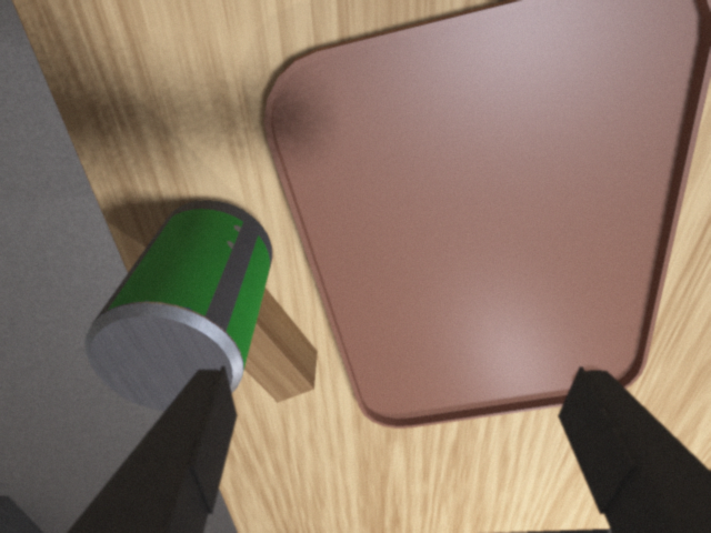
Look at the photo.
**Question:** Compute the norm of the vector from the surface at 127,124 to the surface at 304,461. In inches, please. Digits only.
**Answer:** 14

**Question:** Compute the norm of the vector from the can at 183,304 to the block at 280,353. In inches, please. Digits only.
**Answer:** 5

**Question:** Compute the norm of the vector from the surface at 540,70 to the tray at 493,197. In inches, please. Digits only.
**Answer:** 3

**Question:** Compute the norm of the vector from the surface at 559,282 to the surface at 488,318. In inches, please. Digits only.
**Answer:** 2

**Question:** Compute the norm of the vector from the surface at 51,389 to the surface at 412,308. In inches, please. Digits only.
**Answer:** 71

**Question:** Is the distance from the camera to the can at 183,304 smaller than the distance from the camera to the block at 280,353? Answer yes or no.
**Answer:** Yes.

